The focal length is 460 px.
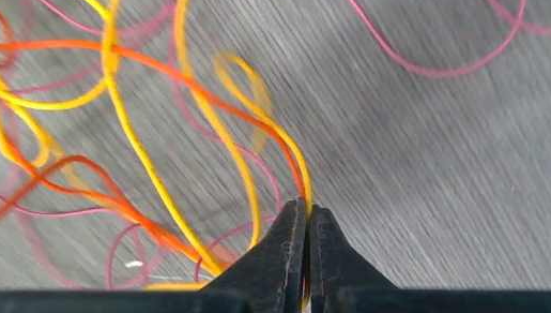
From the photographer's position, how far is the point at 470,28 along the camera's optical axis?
146mm

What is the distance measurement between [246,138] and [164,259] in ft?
0.22

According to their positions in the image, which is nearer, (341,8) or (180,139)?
(341,8)

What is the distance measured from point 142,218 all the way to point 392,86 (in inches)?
4.35

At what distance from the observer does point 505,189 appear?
0.17m

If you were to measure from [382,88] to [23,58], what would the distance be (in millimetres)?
127

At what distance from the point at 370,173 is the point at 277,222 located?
0.06 metres

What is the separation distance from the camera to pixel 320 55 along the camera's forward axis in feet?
0.51

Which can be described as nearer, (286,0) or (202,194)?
(286,0)

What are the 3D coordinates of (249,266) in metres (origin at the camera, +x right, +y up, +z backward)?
(-0.005, -0.022, -0.093)

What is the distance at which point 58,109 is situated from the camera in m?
0.18

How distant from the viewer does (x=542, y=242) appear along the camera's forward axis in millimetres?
173

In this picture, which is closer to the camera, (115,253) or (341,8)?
(341,8)

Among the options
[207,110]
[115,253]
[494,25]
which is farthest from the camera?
[115,253]

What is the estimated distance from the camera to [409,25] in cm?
14.9

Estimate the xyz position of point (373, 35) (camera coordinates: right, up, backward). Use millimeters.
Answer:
(33, 40, -151)

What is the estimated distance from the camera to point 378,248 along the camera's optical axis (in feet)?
0.60

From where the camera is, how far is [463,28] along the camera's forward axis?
14.7 cm

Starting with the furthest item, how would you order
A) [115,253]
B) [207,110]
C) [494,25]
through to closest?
[115,253] → [207,110] → [494,25]

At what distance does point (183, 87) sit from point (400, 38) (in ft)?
0.25

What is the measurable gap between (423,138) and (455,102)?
0.055 feet

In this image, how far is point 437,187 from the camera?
169 millimetres

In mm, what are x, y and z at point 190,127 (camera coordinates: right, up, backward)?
(-30, 11, -173)
